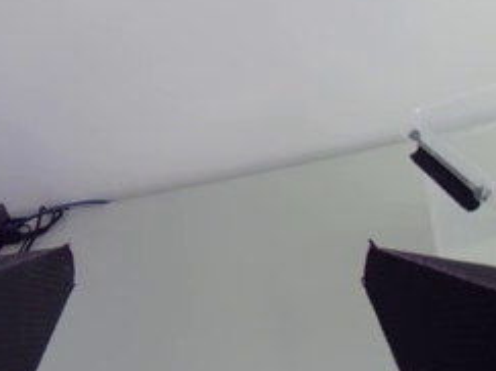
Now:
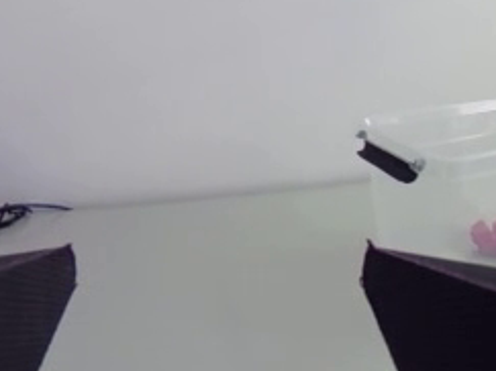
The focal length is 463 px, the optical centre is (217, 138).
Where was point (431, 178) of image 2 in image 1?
[495, 207]
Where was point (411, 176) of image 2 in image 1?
[473, 204]
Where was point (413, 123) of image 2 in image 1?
[466, 107]
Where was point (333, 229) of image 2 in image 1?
[381, 200]
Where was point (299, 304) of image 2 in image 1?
[356, 311]
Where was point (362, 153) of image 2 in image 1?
[414, 157]
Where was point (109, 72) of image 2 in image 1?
[125, 56]
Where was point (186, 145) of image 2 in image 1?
[219, 122]
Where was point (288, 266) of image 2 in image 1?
[342, 259]
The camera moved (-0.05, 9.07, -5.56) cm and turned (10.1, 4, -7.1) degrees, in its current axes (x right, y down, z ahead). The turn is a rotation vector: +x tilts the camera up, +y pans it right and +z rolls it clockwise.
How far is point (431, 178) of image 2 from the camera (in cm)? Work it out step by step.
Match in image 1: (495, 207)
Lens distortion: too large to triangulate
Estimated depth ≈ 33.4 cm
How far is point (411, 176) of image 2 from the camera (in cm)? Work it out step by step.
Match in image 1: (473, 204)
Lens distortion: too large to triangulate
Estimated depth ≈ 35.1 cm
